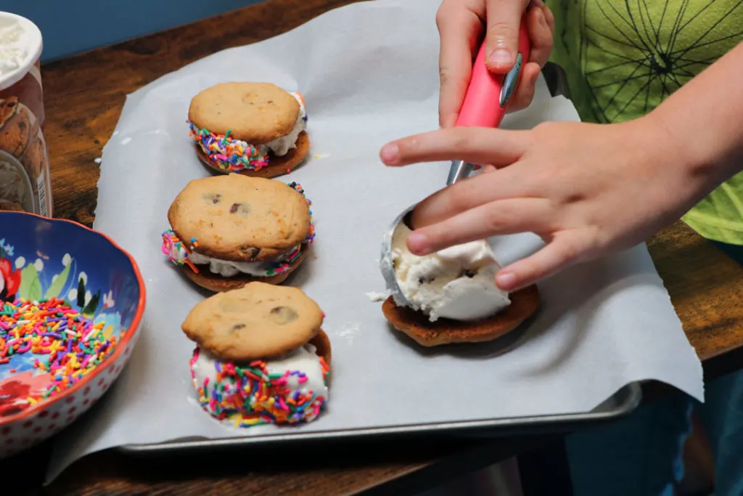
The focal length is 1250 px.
Input: So how far away from us is the spot at (99,415) in this picture?
Output: Roughly 60.7 cm from the viewpoint.
Input: Which has the larger depth value, the spot at (343,209) or the cookie top at (254,322)?
Output: The spot at (343,209) is the farther one.
Input: Could you estimate how far the cookie bottom at (462,328) is from the camera?
Output: Maybe 64.8 cm.
Input: Depth estimate for the ice cream scoop at (471,114), please.
Output: Around 68.6 cm.
